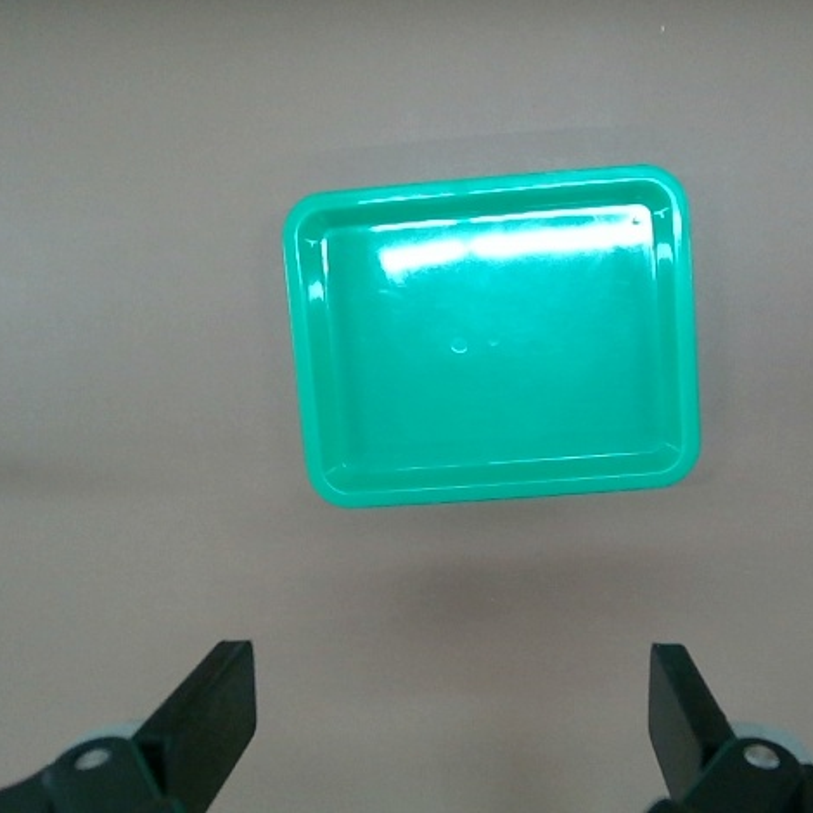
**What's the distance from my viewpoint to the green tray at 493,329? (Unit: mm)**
580 millimeters

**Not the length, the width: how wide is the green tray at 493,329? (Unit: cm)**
32.9 centimeters

